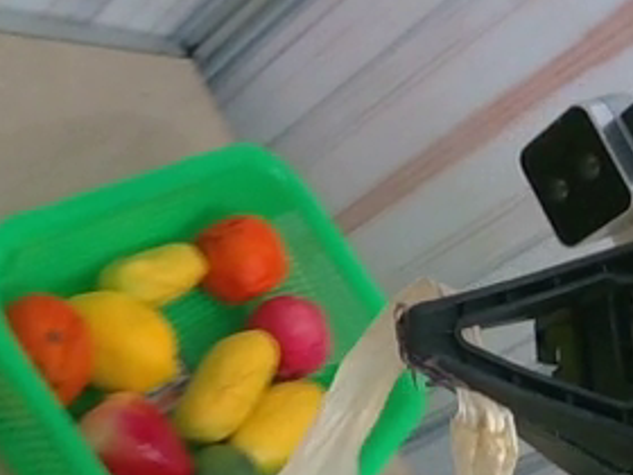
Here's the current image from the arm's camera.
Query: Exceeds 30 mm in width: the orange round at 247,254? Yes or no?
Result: Yes
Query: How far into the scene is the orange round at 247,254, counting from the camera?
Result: Around 70.4 cm
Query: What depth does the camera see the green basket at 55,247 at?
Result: Around 54.7 cm
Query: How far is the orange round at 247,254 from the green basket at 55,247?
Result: Around 19.4 cm
